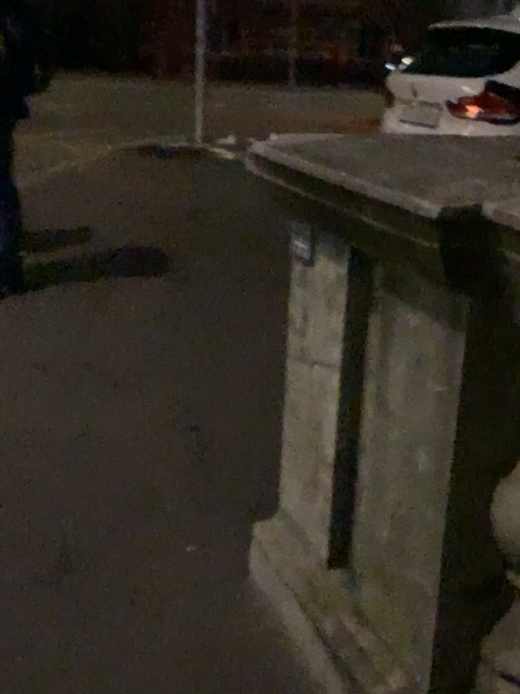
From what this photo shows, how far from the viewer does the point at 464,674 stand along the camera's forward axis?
1693mm

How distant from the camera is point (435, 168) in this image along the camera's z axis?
155 centimetres

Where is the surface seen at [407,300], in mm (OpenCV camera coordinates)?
(239, -75, 1635)

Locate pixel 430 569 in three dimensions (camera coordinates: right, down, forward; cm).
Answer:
(28, 36, 162)

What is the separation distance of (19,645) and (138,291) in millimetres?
2969

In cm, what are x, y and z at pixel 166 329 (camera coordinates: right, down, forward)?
(-41, -8, 442)

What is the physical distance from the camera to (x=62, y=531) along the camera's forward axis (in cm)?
263

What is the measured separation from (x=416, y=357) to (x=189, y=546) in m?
1.16

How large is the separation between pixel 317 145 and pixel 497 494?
27.4 inches

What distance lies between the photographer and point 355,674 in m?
1.88

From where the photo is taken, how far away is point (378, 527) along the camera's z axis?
185cm

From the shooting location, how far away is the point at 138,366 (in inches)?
155

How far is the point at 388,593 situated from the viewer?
1.82 m

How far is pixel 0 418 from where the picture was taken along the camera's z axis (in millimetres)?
3384

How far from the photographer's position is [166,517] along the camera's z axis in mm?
2728
